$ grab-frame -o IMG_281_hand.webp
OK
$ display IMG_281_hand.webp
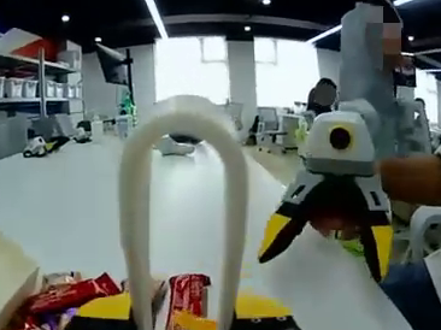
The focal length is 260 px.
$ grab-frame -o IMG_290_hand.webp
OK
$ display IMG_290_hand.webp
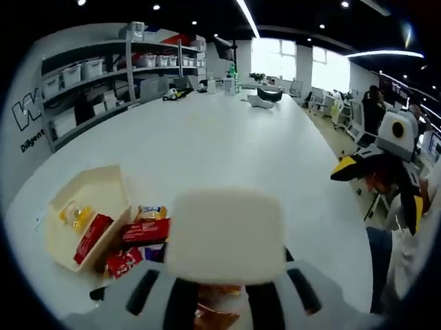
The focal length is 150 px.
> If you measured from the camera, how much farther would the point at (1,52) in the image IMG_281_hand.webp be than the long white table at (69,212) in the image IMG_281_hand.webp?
141.8 centimetres
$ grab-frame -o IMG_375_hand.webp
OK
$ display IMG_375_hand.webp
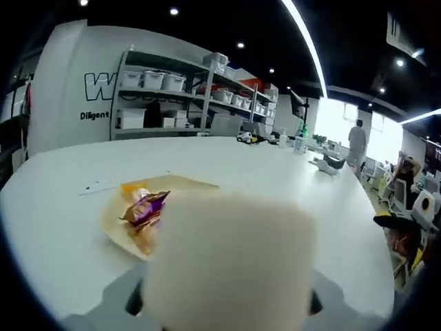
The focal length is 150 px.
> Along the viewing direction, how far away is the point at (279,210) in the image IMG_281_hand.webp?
23.4 centimetres
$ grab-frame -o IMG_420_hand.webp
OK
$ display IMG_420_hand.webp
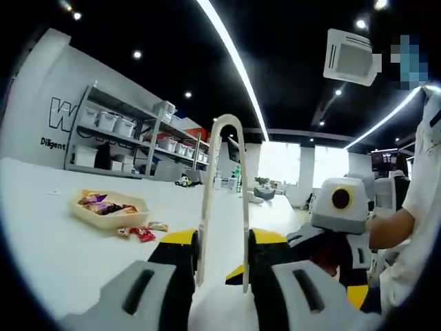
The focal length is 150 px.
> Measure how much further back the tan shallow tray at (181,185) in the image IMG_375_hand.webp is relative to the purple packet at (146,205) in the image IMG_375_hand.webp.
10.5 centimetres
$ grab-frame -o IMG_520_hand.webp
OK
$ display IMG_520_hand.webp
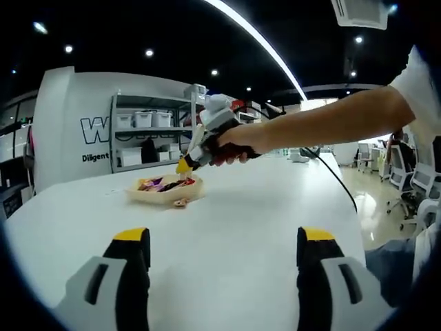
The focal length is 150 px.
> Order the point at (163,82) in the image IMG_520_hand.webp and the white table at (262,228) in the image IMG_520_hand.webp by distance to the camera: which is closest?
the white table at (262,228) in the image IMG_520_hand.webp
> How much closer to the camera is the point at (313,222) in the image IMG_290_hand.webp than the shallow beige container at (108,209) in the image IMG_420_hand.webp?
4.4 centimetres
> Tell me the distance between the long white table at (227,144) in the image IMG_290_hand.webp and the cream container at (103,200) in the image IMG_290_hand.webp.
27.6 centimetres
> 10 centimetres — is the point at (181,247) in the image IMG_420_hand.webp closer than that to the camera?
yep
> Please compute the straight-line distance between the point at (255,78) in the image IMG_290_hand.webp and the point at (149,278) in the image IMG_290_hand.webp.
388.0 centimetres
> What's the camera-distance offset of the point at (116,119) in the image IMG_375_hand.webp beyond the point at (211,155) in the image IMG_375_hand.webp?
104.4 centimetres
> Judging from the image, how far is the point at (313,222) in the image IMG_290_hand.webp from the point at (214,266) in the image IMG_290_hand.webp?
16.0 centimetres
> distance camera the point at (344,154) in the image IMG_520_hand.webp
347.9 centimetres
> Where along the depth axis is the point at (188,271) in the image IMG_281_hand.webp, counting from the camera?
23.5 centimetres
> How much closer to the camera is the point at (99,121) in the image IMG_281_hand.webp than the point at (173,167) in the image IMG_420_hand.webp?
109.7 centimetres
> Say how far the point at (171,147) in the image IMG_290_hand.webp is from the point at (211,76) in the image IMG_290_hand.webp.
100.6 centimetres
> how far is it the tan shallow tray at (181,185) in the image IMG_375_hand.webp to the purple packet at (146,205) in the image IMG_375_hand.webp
10.8 centimetres
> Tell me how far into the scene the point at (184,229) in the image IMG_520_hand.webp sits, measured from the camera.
19.2 centimetres
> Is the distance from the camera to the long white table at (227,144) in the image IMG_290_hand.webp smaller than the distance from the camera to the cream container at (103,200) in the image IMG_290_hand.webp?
nope
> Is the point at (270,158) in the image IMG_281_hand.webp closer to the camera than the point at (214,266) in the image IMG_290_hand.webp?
nope
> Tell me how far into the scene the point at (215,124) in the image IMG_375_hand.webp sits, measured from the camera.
216.7 centimetres
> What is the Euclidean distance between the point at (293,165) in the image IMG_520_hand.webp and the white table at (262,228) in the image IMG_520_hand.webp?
62.4 centimetres
